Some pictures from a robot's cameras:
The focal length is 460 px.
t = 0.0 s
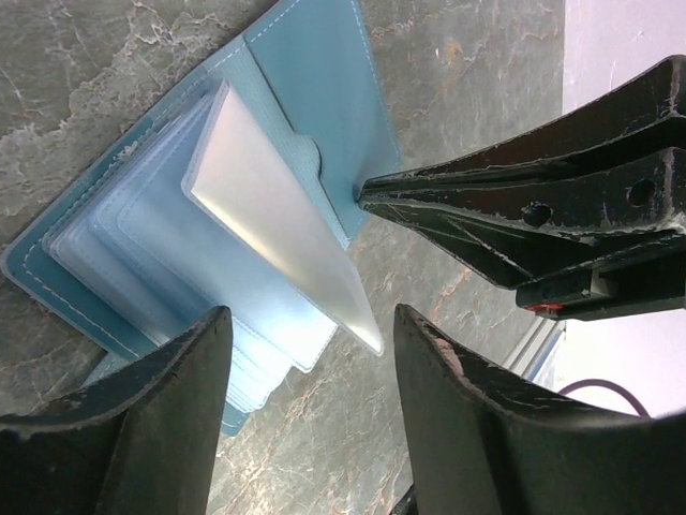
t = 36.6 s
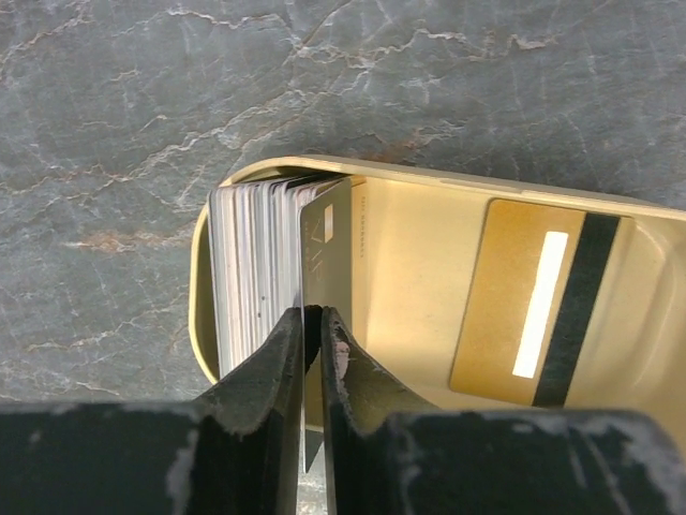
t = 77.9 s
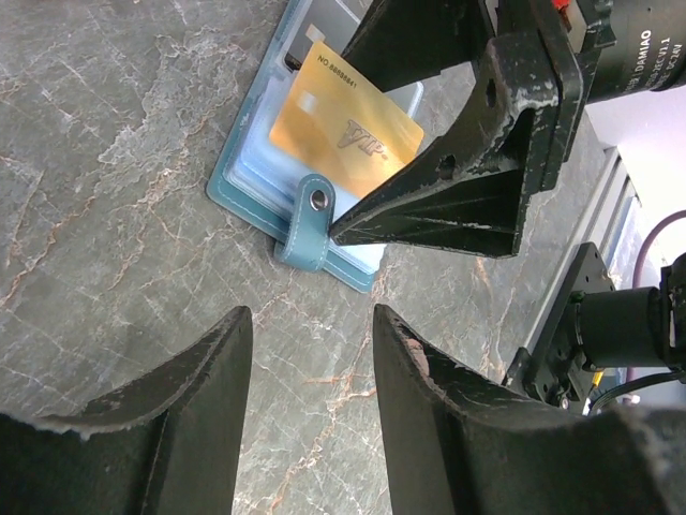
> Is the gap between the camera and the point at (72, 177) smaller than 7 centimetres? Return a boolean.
false
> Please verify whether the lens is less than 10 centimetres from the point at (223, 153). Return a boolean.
false
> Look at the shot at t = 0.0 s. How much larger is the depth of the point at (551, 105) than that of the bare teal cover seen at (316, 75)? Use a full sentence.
The distance from the camera to the point at (551, 105) exceeds that to the bare teal cover seen at (316, 75) by 28.2 centimetres.
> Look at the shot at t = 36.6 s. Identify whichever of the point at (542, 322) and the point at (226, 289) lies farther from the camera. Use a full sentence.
Of the point at (542, 322) and the point at (226, 289), the one with the larger depth is the point at (542, 322).
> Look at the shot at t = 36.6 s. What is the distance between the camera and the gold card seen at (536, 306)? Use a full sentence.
The gold card seen at (536, 306) lies at roughly 19.3 centimetres from the camera.
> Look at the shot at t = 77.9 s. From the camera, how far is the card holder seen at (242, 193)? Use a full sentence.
The card holder seen at (242, 193) has a depth from the camera of 20.8 centimetres.
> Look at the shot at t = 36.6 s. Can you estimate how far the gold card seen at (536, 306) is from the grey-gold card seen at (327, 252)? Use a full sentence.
A string stretched from the grey-gold card seen at (327, 252) to the gold card seen at (536, 306) would measure 9.7 centimetres.
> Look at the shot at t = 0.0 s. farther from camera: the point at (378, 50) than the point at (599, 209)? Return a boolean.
true
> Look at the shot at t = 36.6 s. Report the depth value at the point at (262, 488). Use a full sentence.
The camera is separated from the point at (262, 488) by 5.3 centimetres.
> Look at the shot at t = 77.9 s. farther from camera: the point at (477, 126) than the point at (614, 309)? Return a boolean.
false
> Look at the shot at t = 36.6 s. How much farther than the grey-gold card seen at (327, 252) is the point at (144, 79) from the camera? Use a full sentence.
How much farther the point at (144, 79) is than the grey-gold card seen at (327, 252) from the camera: 4.7 centimetres.
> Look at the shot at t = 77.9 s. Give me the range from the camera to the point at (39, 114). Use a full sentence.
The point at (39, 114) sits 16.0 centimetres from the camera.
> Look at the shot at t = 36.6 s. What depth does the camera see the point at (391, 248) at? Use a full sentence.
Measured from the camera, the point at (391, 248) is 19.6 centimetres away.
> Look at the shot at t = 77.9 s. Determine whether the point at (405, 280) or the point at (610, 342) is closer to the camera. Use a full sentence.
When the point at (405, 280) and the point at (610, 342) are compared by distance to the camera, the closer is the point at (405, 280).
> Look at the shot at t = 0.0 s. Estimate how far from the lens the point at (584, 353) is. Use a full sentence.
The depth at the point at (584, 353) is 61.8 centimetres.
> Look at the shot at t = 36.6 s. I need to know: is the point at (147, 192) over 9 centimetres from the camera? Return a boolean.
true
